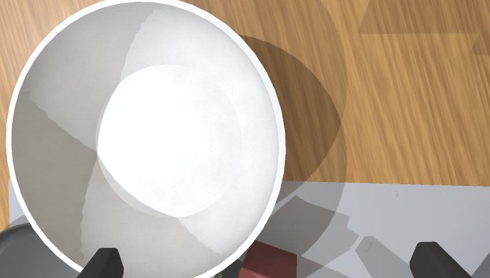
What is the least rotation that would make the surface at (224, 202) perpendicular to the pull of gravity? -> 41°.
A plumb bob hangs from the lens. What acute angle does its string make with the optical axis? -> 9°.
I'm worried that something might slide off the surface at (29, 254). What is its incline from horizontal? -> 0°.
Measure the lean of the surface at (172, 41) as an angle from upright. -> 41°.
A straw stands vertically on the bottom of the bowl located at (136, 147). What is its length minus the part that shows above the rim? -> 51 millimetres.
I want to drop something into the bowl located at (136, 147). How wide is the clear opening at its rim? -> 187 millimetres.
